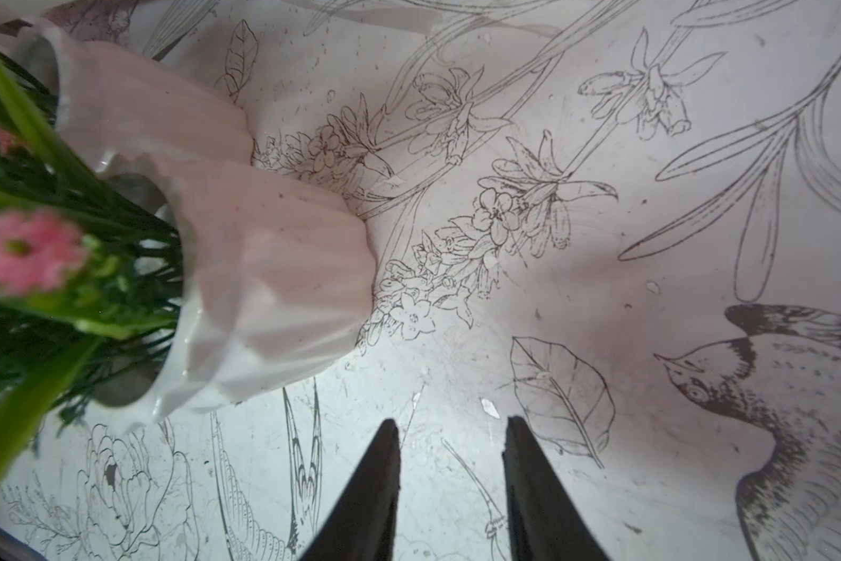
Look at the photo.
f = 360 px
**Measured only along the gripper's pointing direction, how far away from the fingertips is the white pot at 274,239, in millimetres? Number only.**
47

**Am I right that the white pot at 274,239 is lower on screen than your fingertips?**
no

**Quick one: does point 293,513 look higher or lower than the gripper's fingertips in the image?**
lower

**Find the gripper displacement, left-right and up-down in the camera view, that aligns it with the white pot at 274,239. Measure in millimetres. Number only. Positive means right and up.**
[-61, 32]

